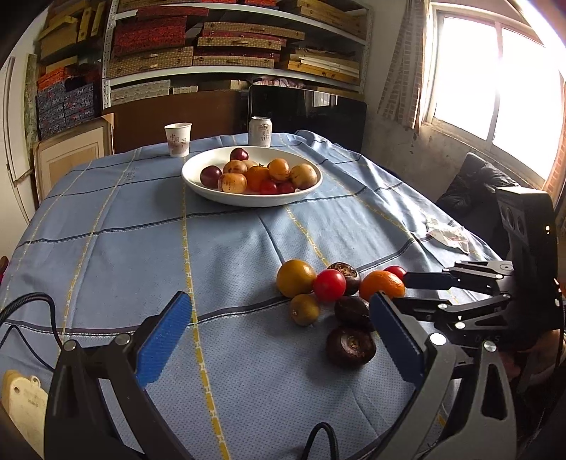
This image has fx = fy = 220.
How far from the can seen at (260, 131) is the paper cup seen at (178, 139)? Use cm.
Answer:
Estimated: 22.0 centimeters.
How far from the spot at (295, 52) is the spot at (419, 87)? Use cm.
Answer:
Estimated: 91.4 centimeters.
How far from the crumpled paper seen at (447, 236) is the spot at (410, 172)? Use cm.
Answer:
Estimated: 131.7 centimeters.
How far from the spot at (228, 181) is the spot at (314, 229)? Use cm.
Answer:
Estimated: 14.3 centimeters.
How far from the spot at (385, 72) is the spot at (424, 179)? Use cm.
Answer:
Estimated: 92.8 centimeters.
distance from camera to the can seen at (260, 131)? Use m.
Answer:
About 0.550 meters.
